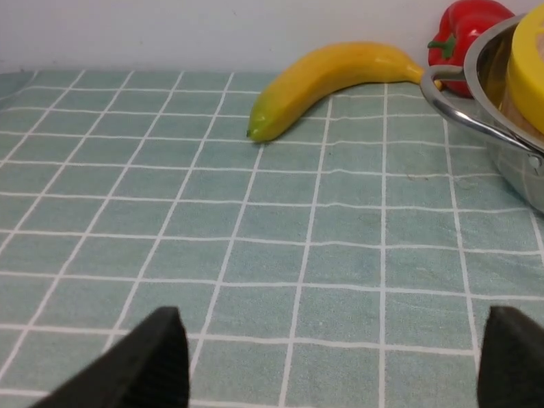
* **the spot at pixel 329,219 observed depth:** 39.1 cm
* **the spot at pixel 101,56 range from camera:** 58.5 cm
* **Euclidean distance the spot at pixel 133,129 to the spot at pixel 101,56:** 12.6 cm
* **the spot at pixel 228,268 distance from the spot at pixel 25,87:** 31.3 cm
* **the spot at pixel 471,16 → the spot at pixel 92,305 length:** 35.4 cm
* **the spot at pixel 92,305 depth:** 34.4 cm
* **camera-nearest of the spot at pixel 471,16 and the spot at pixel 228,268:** the spot at pixel 228,268
